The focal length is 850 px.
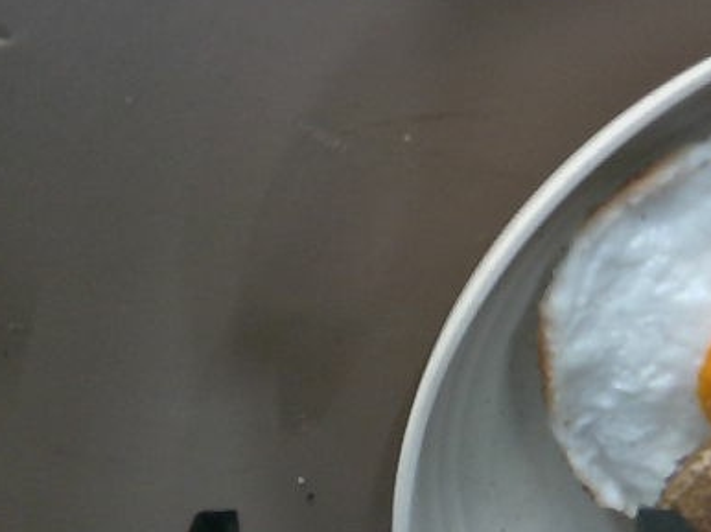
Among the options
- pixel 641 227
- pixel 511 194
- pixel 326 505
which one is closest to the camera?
pixel 641 227

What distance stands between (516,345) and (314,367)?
0.042m

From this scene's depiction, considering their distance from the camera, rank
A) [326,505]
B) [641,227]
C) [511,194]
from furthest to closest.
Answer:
[326,505], [511,194], [641,227]

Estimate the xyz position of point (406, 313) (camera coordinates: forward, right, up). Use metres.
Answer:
(0.178, 0.011, -0.010)

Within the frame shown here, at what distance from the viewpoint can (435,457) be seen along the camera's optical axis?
0.172m

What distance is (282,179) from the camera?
0.533 feet

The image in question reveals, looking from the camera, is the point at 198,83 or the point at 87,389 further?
the point at 87,389

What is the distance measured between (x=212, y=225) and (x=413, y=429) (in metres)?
0.054

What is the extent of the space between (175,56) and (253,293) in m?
0.049

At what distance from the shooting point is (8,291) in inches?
6.42

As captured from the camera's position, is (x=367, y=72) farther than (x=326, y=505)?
No

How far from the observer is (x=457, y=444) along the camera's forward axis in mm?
177

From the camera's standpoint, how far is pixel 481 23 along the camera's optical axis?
0.156 meters

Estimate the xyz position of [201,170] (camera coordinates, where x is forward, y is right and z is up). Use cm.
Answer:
(15.9, -2.9, 1.8)

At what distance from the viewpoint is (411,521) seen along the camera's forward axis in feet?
0.540

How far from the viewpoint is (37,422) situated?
0.175 meters

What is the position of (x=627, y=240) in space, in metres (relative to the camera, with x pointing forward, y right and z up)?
(0.151, 0.048, 0.005)

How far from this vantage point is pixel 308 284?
17.2 cm

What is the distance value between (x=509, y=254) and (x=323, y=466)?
74mm

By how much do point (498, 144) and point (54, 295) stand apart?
0.091 metres

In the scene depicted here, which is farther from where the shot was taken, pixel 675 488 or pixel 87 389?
pixel 87 389

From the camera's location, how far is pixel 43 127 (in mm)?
152
